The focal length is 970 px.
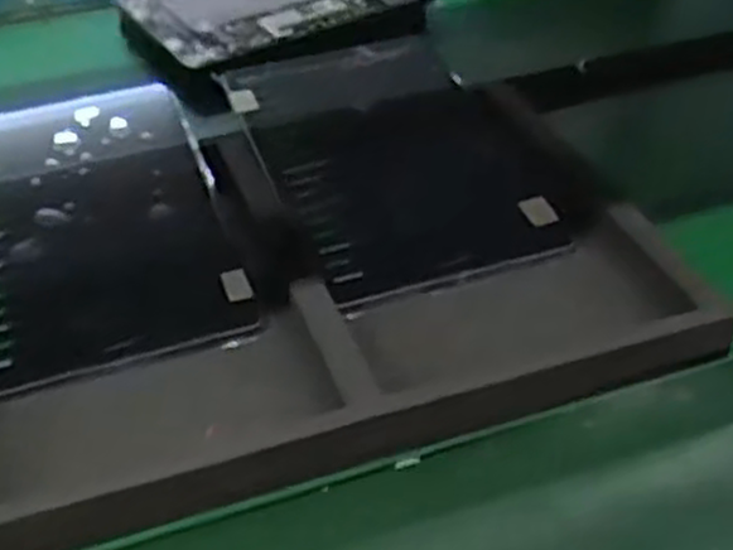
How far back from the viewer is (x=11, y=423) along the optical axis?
1.619 ft

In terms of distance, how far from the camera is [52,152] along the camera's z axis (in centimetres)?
64.8

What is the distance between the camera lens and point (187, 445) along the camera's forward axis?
0.485m

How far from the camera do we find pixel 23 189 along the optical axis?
62.7 centimetres

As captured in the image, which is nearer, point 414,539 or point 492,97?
point 414,539

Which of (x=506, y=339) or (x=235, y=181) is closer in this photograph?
(x=506, y=339)

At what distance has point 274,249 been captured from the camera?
0.598 meters

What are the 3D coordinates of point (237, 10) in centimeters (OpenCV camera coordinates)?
(-11.5, -23.6, 86.1)

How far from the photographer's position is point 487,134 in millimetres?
685

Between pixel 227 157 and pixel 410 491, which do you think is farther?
pixel 227 157

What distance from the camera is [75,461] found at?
0.474 m

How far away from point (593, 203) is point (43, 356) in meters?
0.352

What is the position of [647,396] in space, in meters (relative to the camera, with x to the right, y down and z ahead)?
(0.150, 0.065, 0.523)

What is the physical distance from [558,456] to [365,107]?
12.21 inches

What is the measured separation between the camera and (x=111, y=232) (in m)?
0.601

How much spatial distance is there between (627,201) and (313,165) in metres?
0.207

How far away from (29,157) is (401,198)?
0.824 ft

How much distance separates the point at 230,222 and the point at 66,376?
5.66 inches

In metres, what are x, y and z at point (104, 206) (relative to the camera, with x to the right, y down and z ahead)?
(-0.169, -0.044, 0.618)

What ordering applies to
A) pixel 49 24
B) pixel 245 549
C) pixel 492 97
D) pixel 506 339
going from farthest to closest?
pixel 49 24 → pixel 492 97 → pixel 506 339 → pixel 245 549

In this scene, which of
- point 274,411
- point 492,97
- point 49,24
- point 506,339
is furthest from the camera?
point 49,24

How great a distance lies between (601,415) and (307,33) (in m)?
0.457

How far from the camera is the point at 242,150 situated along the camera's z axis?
66.4 centimetres
